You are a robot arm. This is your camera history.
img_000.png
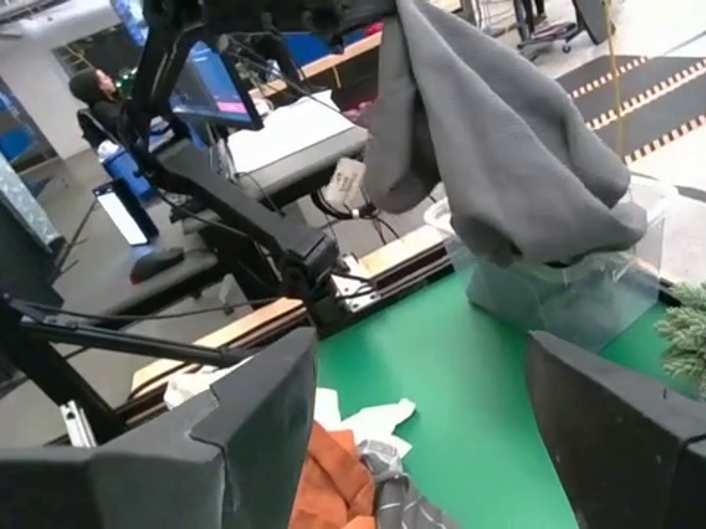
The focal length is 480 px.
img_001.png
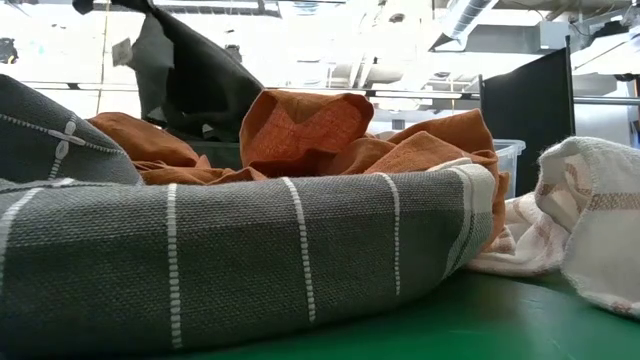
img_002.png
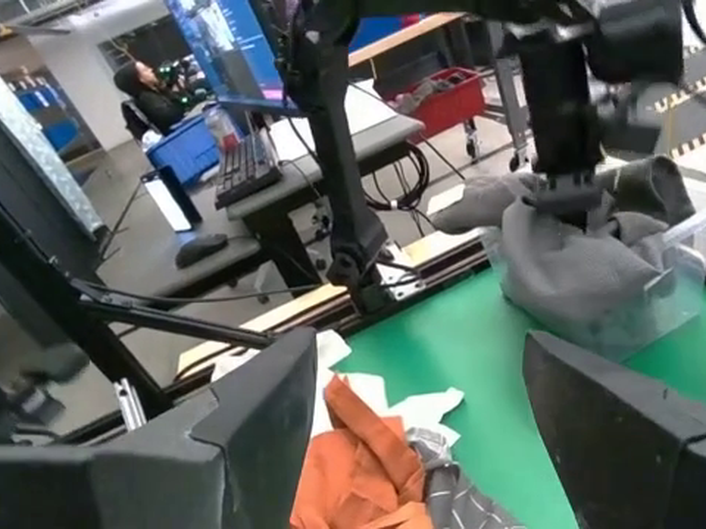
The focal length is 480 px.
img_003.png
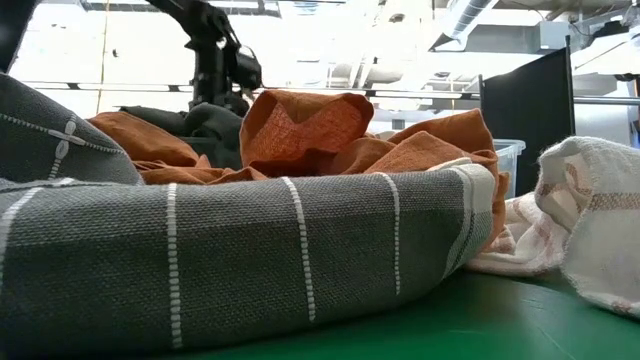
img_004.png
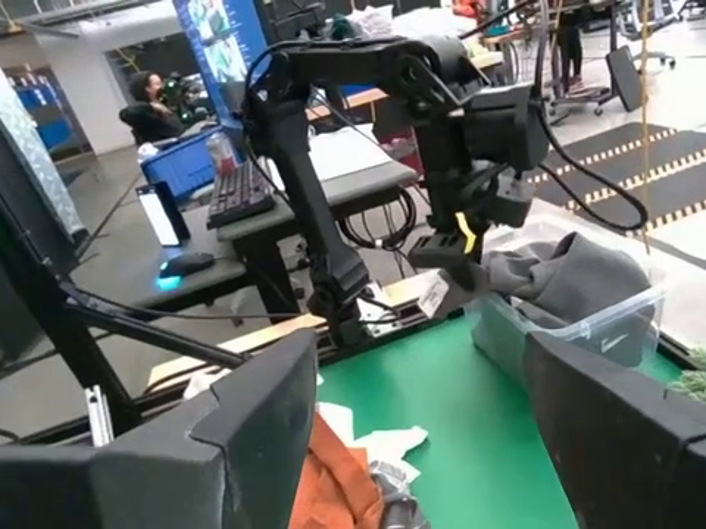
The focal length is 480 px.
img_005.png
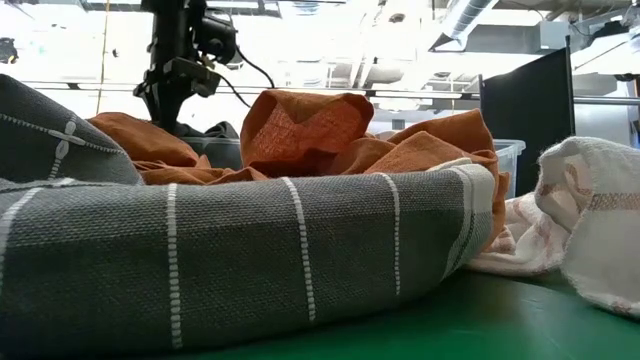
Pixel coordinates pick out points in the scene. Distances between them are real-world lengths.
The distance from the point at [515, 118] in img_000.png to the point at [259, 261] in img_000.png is seventy-one centimetres.
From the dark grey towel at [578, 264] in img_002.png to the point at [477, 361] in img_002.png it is twenty centimetres.
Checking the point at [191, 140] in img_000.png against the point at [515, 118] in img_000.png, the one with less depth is the point at [515, 118] in img_000.png.
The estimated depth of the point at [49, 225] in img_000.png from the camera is three hundred sixty-four centimetres.
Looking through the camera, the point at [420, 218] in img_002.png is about one hundred sixty-two centimetres away.
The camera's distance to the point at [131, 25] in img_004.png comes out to four hundred fifty-one centimetres.
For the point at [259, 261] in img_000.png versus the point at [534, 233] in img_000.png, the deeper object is the point at [259, 261] in img_000.png.
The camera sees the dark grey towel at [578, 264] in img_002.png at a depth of forty-five centimetres.
